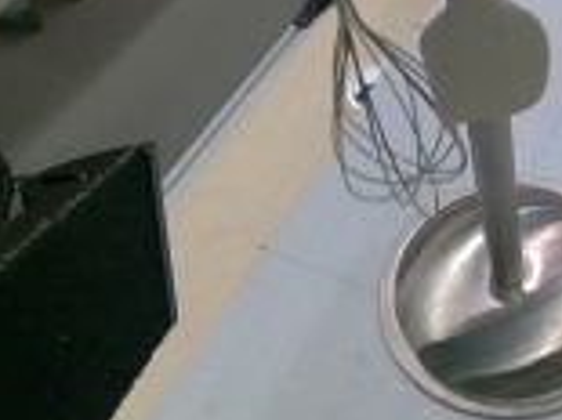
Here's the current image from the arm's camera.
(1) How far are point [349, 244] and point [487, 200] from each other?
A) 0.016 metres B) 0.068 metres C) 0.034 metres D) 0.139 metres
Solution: D
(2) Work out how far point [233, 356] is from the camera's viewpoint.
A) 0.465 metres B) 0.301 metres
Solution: A
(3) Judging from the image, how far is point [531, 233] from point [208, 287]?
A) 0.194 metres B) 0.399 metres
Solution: A
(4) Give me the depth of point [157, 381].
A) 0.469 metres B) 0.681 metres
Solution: A
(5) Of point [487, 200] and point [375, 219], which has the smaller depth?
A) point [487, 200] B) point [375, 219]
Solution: A
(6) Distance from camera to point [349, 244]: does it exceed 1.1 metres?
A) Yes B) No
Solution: B
